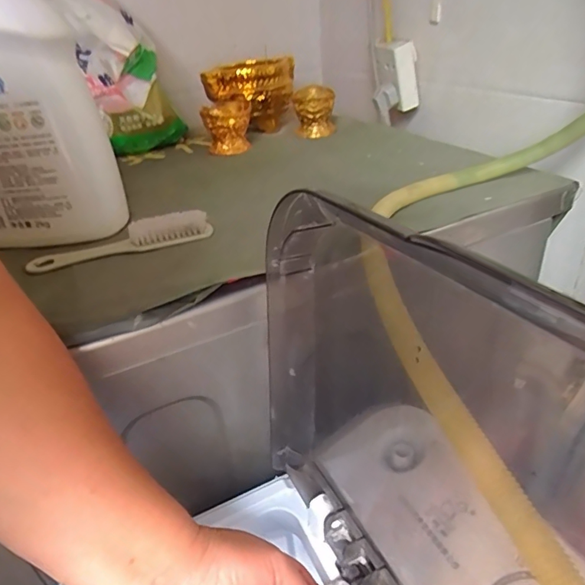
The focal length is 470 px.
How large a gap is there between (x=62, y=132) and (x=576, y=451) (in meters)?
0.508

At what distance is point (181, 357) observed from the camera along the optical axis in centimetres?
33.8

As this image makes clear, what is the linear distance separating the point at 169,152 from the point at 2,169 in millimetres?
331

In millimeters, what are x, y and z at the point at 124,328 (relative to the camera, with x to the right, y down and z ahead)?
(-109, 24, 304)

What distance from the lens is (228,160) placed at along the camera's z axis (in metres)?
0.651

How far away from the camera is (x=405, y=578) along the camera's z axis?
11.28 inches

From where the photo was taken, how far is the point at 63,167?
40.8cm

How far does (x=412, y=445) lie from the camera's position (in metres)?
0.350

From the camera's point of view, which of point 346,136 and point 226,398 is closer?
point 226,398

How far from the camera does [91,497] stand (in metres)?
0.238

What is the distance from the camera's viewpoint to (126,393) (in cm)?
32.9

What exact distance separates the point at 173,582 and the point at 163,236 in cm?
26.6

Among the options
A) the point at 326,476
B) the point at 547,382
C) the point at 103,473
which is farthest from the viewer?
the point at 547,382

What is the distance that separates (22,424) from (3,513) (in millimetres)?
44

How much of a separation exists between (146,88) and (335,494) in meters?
0.625

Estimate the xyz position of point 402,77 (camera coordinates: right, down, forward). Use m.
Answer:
(0.143, -0.281, 0.627)

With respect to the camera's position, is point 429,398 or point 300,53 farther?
point 300,53

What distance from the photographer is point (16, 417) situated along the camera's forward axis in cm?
22.9

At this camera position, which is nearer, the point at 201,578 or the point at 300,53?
the point at 201,578

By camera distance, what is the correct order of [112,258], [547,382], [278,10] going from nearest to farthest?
[112,258], [547,382], [278,10]

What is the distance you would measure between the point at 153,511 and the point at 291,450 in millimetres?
138

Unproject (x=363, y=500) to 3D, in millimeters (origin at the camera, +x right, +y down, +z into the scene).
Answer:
(51, 148, 333)

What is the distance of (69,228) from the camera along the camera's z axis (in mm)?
426
